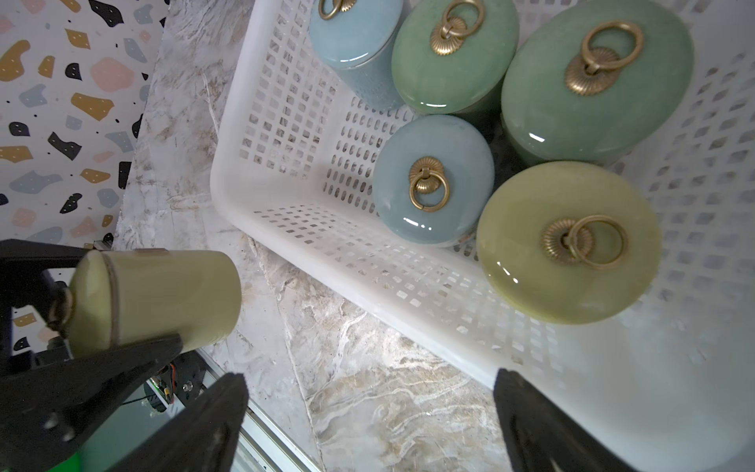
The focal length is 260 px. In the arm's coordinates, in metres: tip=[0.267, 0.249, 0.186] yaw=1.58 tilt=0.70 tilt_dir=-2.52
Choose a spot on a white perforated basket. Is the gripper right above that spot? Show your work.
White perforated basket: pixel (649, 374)
Spot straight below the gripper: (422, 339)
Error right in the image ≈ 0.107 m
Error up in the image ≈ -0.011 m
Image right, in the arm's axes = (cos(yaw), sin(yaw)) = (cos(1.58), sin(1.58)) = (-0.009, 1.000)
Image up, in the arm's axes = (-sin(yaw), cos(yaw)) = (-1.000, -0.009)
Move = error right × image right + error up × image up = 0.107 × (-0.009, 1.000) + (-0.011) × (-1.000, -0.009) = (0.010, 0.107) m
Target = tip + move = (0.267, 0.249) + (0.010, 0.107) = (0.277, 0.356) m
Distance to move = √(0.010² + 0.107²) = 0.107 m
Lined up (within 0.02 m)? 0.107 ≥ 0.02, so no
